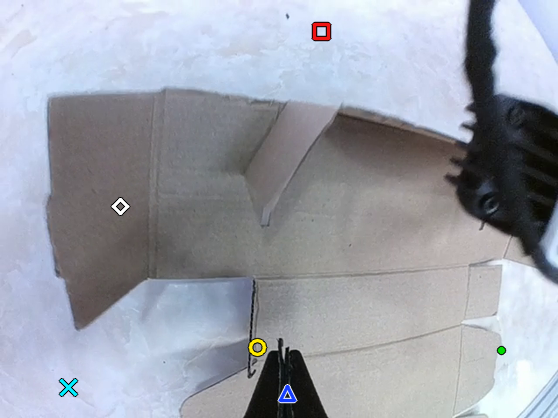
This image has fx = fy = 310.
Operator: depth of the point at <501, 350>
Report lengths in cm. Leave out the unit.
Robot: 22
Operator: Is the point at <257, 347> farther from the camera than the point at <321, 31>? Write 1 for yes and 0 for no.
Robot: 0
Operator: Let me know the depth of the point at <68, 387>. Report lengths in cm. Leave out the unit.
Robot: 15
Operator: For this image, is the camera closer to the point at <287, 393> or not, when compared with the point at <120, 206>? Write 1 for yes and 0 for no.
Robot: 1
